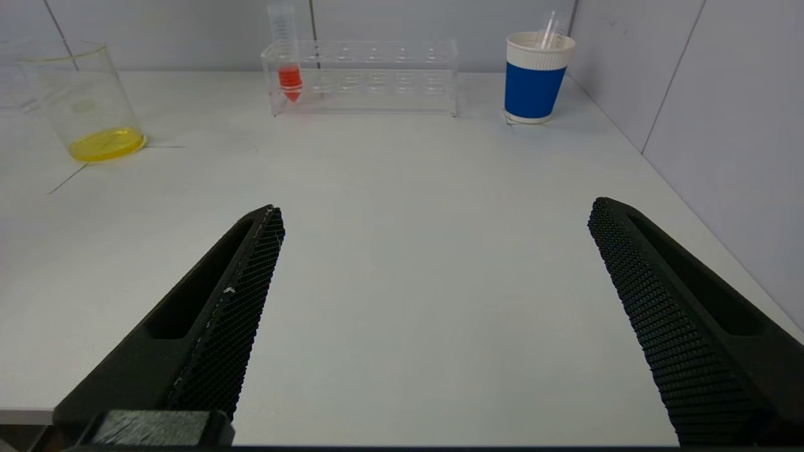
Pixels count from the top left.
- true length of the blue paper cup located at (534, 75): 110 millimetres.
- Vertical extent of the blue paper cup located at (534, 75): 90 millimetres.
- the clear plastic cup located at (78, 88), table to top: 104 millimetres.
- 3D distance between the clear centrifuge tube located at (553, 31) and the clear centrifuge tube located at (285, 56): 409 millimetres.
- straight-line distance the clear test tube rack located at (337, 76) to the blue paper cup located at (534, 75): 284 millimetres.
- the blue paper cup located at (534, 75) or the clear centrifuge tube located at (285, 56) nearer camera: The blue paper cup.
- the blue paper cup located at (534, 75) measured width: 63 millimetres.
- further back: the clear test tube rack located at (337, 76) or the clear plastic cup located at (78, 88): The clear test tube rack.
